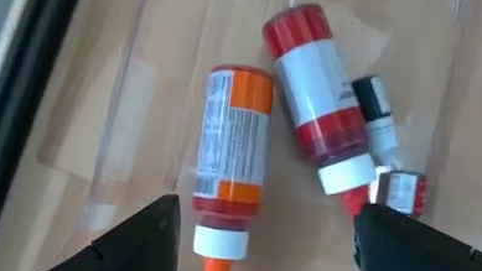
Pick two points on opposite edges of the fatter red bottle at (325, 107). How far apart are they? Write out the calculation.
Actual size: about 3.7 cm
Edge pixels: (291, 119), (355, 97)
Size in the image = sqrt((355 - 291)^2 + (119 - 97)^2) = 68 px
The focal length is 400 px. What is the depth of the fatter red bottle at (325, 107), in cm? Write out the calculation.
Distance from the camera = focal length * actual size / size in the image = 400 * 3.7 / 68 = 21.8 cm
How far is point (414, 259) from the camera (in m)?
0.078
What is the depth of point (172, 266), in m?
0.094
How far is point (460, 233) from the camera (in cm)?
23.6
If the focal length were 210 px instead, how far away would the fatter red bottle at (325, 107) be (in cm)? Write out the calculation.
Distance from the camera = focal length * actual size / size in the image = 210 * 3.7 / 68 = 11.4 cm
